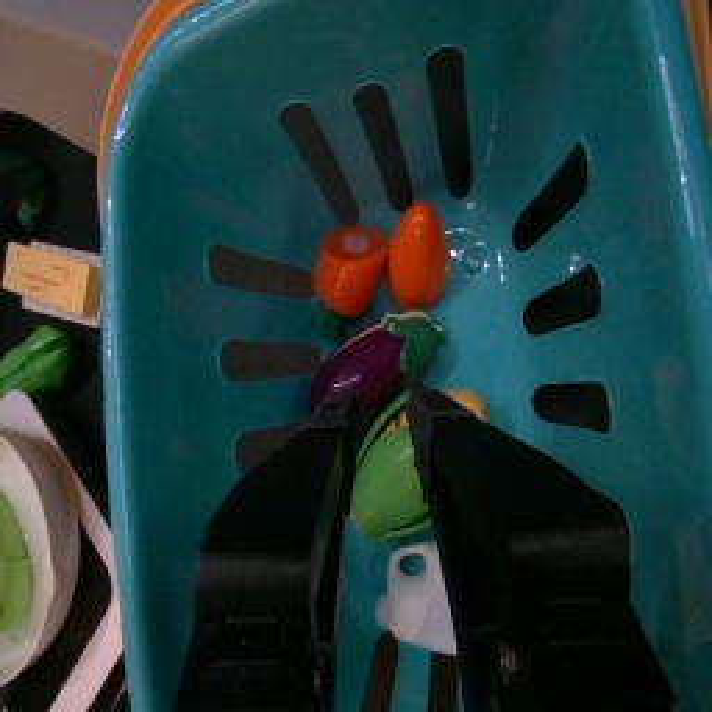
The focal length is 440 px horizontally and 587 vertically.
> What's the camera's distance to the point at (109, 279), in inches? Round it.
6 inches.
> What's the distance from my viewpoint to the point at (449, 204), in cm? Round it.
24 centimetres.
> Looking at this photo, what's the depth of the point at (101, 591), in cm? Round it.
27 centimetres.
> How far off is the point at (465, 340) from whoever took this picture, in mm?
239 millimetres.
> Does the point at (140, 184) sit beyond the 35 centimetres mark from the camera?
Nope.
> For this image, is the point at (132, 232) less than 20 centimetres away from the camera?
Yep.
